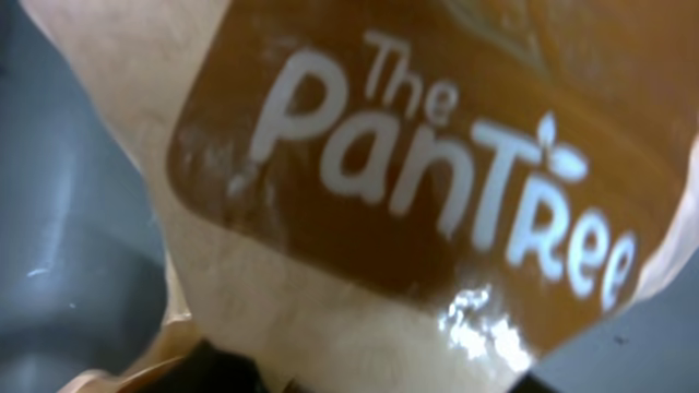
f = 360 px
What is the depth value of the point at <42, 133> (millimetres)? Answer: 91 mm.
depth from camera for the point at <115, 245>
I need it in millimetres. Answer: 102 mm.
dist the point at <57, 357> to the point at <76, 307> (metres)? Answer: 0.020 m.
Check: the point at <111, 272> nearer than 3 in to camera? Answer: No.
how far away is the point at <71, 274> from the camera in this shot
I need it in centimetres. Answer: 10.4 cm.
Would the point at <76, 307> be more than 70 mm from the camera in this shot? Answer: Yes.
